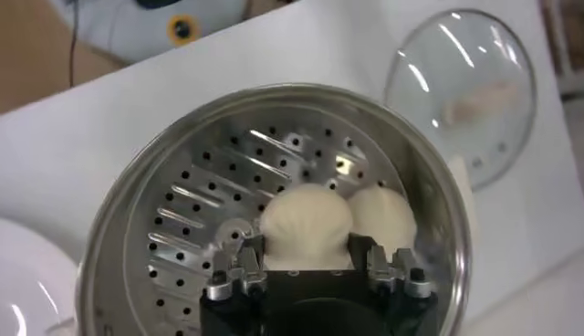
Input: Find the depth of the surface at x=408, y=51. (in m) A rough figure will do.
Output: 0.47m
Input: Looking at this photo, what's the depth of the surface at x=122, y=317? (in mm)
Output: 245mm
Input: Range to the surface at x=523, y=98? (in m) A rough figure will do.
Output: 0.53m
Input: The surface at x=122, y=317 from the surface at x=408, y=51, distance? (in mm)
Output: 496mm
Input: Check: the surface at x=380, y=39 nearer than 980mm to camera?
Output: yep
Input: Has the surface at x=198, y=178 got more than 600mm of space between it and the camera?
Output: nope
